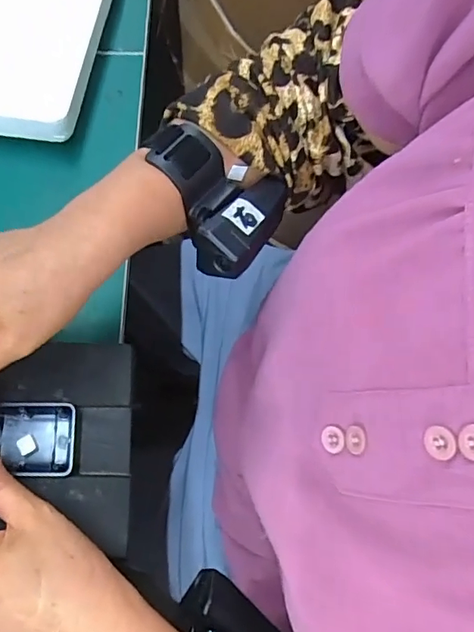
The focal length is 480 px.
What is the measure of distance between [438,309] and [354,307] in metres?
0.038

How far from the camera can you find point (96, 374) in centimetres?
31.6

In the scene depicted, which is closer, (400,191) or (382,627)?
(382,627)

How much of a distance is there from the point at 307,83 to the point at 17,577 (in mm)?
320

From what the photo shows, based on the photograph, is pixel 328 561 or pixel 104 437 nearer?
pixel 328 561

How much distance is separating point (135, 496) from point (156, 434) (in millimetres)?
443

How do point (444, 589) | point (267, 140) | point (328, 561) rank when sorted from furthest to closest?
point (267, 140), point (328, 561), point (444, 589)

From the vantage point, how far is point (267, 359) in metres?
0.315

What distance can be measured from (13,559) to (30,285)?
0.137 metres

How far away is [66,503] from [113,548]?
39mm

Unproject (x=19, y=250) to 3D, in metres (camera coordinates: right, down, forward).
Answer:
(-0.116, -0.034, 0.238)

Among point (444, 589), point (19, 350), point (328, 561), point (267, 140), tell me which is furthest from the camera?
point (267, 140)

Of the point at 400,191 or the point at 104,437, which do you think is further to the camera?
the point at 104,437

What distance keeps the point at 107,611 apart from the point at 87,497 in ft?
0.232

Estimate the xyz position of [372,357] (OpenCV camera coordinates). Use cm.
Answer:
(5.6, 1.9, 23.2)

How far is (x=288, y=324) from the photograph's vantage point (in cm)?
28.9

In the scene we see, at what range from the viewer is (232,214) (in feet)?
0.956

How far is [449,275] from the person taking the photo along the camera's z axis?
211 millimetres

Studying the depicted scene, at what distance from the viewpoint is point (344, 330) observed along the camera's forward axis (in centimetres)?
24.5

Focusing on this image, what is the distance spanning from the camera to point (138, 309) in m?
0.642

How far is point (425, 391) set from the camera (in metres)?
0.212

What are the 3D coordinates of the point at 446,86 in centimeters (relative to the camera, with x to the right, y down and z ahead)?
(8.8, -10.1, 23.8)

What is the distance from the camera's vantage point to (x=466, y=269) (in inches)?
8.12
